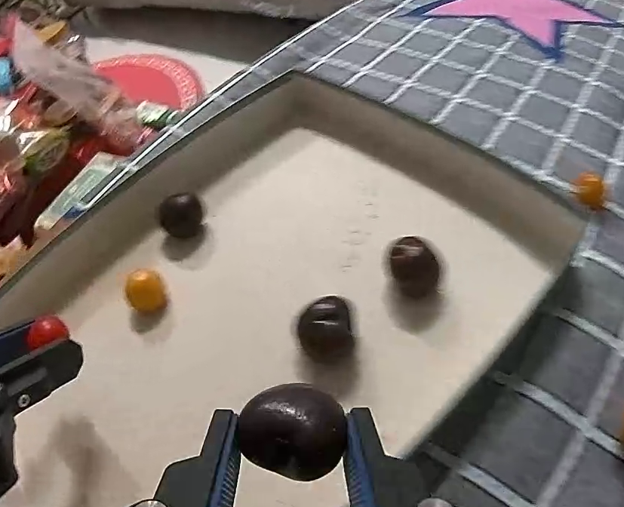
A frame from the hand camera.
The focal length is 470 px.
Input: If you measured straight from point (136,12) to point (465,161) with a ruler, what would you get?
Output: 2497 mm.
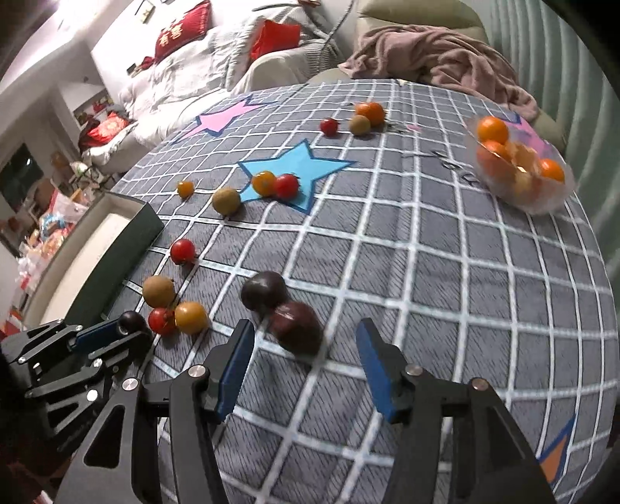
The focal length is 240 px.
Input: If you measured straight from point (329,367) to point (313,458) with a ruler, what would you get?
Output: 51 mm.
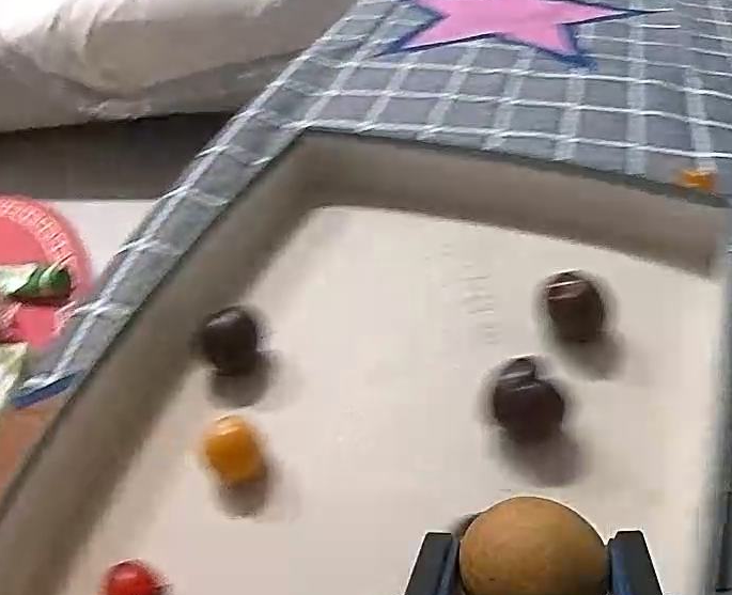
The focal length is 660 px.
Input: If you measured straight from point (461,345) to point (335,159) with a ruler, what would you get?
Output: 128 mm.
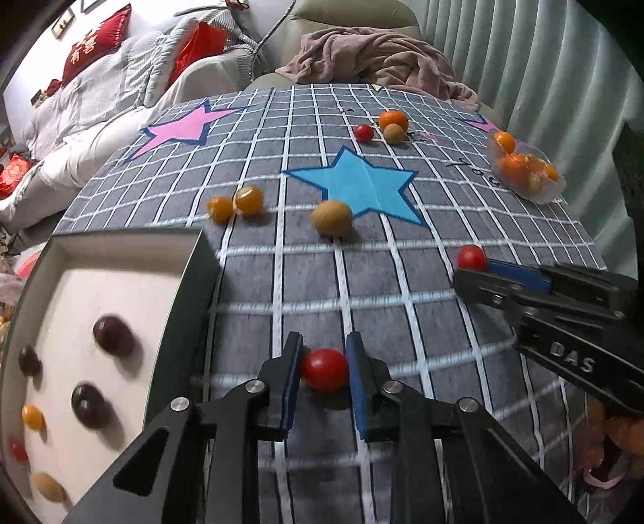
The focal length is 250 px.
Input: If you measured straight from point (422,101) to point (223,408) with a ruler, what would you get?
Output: 580 mm.
